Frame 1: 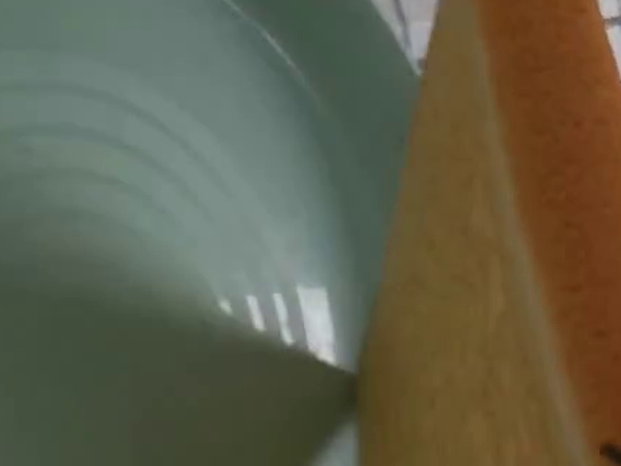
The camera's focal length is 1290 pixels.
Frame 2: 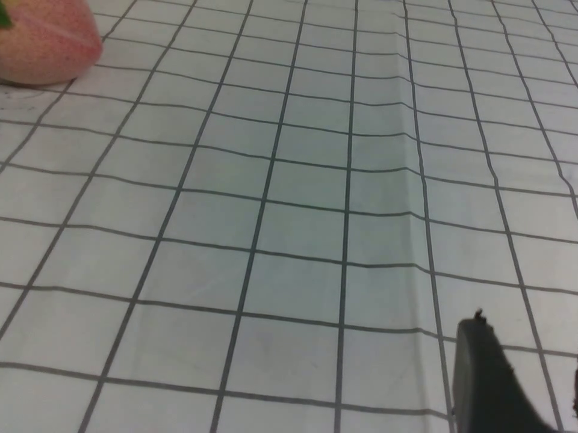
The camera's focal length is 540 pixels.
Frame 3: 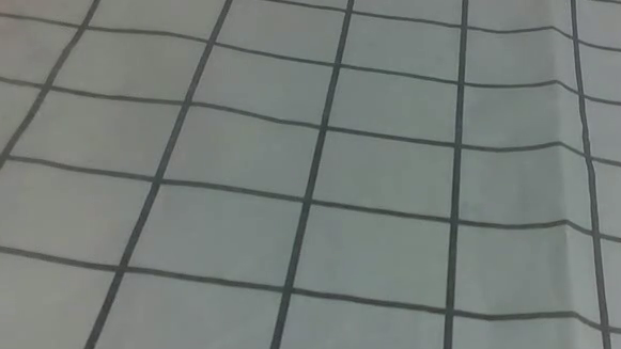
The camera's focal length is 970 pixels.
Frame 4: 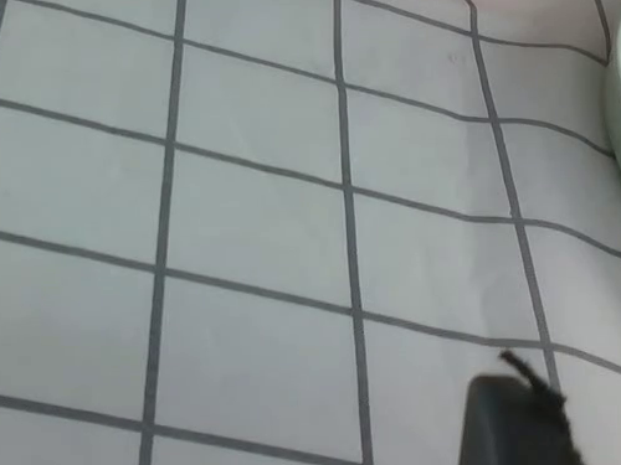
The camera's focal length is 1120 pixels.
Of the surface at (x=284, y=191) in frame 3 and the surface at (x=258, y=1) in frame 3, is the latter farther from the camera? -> yes
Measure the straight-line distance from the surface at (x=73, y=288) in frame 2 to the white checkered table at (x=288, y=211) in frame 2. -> about 11.7 cm
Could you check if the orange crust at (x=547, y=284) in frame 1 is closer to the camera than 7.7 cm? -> no
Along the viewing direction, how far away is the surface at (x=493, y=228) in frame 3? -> about 31.0 cm
